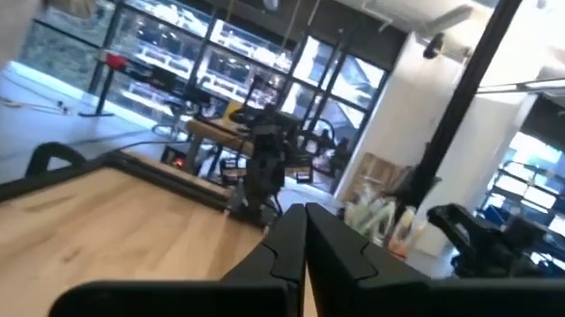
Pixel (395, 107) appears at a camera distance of 4.339 m.
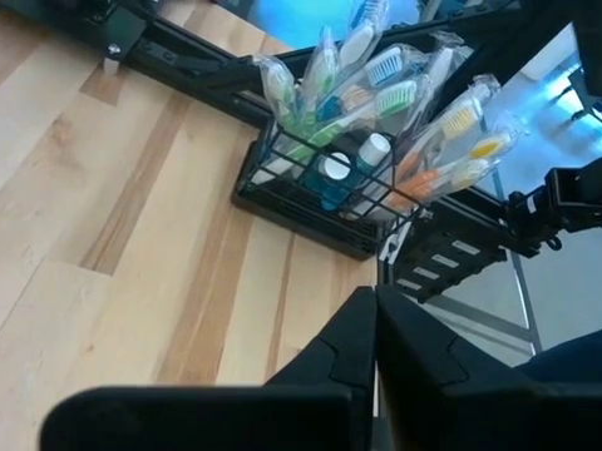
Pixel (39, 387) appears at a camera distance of 0.251 m.
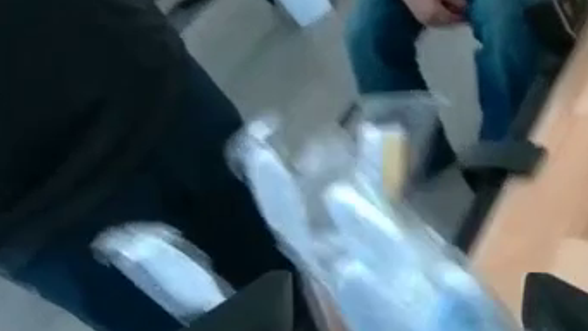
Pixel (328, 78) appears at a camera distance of 2.736 m.
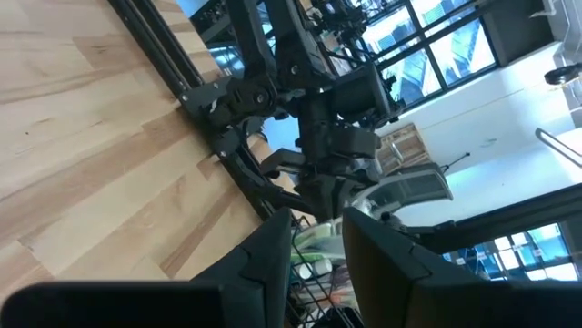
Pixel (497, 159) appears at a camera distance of 3.768 m.
